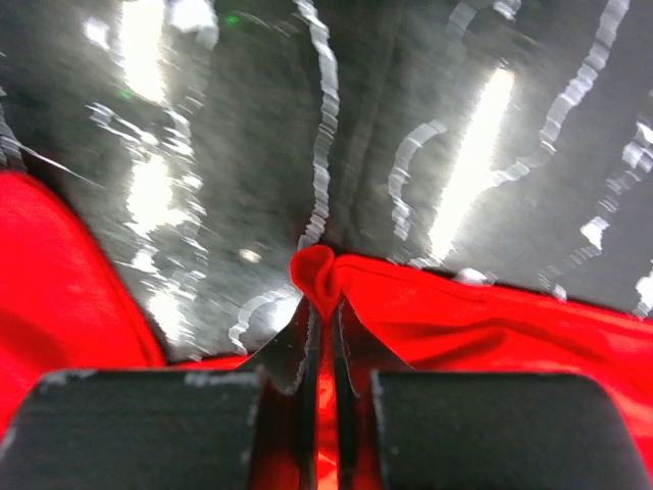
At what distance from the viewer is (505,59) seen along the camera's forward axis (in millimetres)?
108

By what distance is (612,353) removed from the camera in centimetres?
17.5

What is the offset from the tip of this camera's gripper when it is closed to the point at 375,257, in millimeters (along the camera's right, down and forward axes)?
(18, -16, -5)

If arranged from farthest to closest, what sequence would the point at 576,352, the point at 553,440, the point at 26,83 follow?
the point at 576,352
the point at 26,83
the point at 553,440

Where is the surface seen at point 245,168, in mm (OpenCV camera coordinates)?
(-26, -24, 121)

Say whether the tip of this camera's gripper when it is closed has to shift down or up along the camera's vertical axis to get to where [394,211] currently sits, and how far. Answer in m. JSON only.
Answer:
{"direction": "up", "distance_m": 0.032}

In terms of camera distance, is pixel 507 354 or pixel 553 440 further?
pixel 507 354

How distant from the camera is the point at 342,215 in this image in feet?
0.44

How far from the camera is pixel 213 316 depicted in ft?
0.51

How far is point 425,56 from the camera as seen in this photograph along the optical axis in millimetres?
106

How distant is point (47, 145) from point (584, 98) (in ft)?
0.51

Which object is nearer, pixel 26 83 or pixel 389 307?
pixel 26 83

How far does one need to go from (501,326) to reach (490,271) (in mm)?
26

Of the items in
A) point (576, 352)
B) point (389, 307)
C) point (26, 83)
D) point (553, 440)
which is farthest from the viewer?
point (576, 352)

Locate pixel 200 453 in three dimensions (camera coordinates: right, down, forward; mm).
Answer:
(-10, 15, 30)

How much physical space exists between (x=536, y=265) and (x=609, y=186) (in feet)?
0.12

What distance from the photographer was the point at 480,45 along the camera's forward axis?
0.11 meters

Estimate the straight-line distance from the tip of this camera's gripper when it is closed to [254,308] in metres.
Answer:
0.03

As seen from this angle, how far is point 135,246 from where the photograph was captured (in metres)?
0.13

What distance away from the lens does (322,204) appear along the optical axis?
0.13 m

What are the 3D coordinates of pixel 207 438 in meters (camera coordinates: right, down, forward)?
(-0.009, 0.015, 0.031)

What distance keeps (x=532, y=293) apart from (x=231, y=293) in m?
0.12

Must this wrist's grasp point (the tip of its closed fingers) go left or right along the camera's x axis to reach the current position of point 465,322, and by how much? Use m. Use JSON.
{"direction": "right", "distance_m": 0.055}

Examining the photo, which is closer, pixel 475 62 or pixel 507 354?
pixel 475 62

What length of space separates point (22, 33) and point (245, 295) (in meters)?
0.10

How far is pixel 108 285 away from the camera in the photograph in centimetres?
13.9
